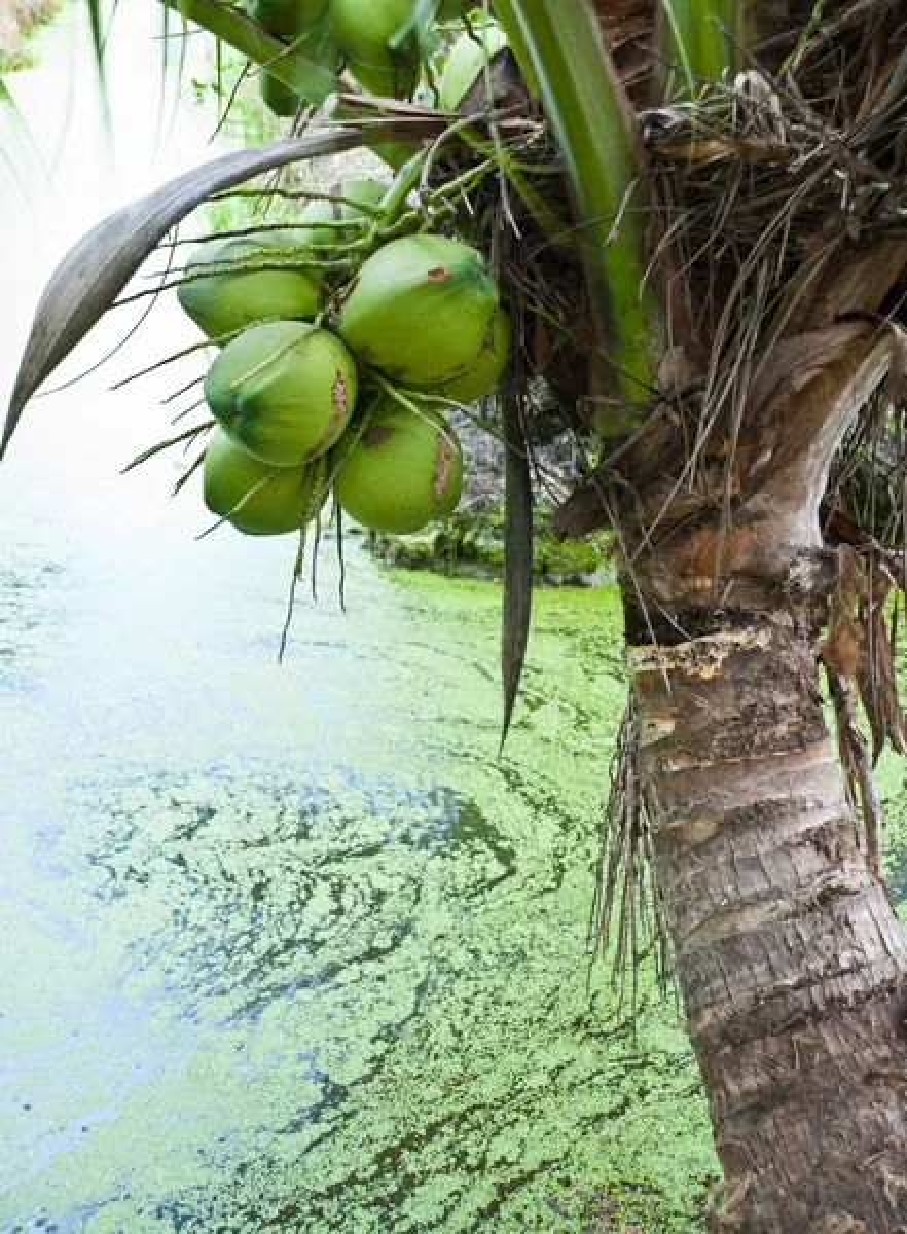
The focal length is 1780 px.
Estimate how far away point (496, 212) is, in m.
2.46
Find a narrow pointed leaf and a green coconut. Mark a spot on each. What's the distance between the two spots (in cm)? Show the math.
Narrow pointed leaf: pixel (513, 548), depth ≈ 274.8 cm
Green coconut: pixel (420, 309), depth ≈ 220.0 cm
Difference across the image ≈ 30.4 cm
Depth difference = 274.8 − 220.0 = 54.8 cm
Straight-line distance = √(difference across the image² + depth difference²) = √(30.4² + 54.8²) = 62.7 cm
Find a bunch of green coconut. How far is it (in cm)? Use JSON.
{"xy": [342, 371], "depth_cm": 223.2}
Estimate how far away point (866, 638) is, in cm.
262.4
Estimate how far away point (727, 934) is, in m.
2.43
